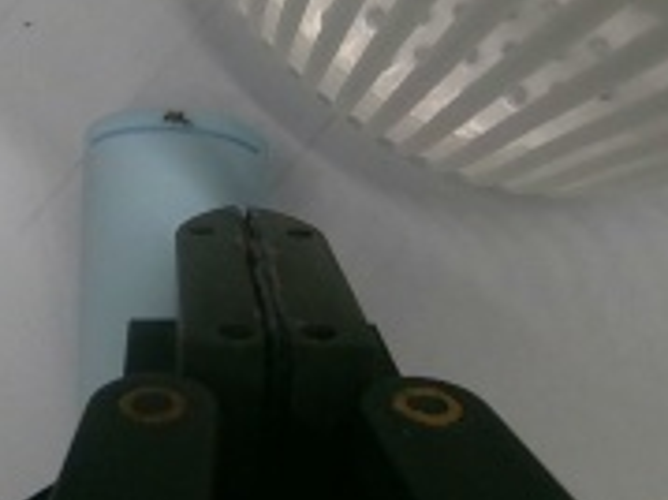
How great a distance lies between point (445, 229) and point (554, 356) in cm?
3.0

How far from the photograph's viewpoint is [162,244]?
4.00 inches

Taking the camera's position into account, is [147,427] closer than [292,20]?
Yes

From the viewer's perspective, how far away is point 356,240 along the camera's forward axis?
15.3cm

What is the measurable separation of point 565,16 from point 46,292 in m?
0.099

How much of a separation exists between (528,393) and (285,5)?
0.267ft

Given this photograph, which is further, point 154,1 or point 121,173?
point 154,1

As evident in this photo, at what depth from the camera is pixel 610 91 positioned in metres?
0.096

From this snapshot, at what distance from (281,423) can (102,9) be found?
100 millimetres

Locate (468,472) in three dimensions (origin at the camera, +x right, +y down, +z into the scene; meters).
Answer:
(0.010, 0.018, 0.068)

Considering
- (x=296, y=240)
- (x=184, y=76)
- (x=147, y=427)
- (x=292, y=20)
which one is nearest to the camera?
(x=147, y=427)

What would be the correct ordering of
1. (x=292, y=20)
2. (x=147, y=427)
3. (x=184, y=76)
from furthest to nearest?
(x=184, y=76), (x=292, y=20), (x=147, y=427)

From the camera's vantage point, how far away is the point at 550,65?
101mm

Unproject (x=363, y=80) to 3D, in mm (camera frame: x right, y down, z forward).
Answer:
(4, -26, 128)

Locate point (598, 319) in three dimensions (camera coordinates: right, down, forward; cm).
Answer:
(4.7, 1.3, 16.0)

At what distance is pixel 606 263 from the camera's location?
0.161 metres

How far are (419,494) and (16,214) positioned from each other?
4.05 inches

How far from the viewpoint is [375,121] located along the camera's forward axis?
5.55 inches

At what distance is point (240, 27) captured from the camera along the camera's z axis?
6.02 inches

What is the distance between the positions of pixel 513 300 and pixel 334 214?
0.036m

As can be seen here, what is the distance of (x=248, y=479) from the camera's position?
78mm

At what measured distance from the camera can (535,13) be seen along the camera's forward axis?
93 mm
